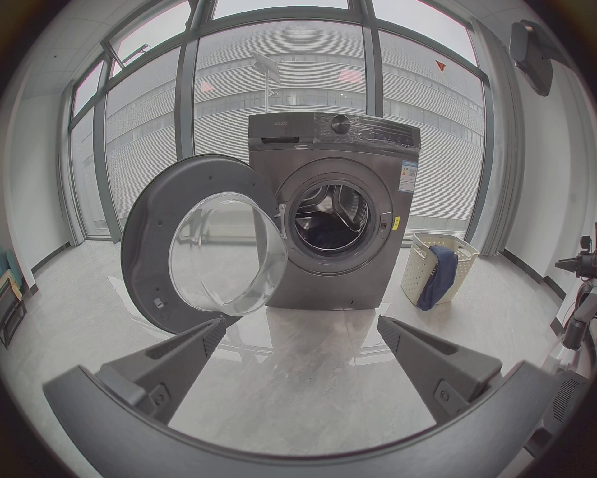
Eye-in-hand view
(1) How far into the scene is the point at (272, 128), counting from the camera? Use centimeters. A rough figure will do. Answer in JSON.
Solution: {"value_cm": 44}
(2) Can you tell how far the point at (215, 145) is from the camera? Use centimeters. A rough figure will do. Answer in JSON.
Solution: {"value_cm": 112}
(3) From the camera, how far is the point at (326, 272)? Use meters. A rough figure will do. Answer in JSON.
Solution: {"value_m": 0.66}
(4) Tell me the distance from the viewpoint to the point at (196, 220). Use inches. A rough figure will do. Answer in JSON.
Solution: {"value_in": 11}
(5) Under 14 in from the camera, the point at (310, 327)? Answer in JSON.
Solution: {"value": false}
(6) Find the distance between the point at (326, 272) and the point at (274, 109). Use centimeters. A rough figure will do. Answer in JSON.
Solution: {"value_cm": 119}
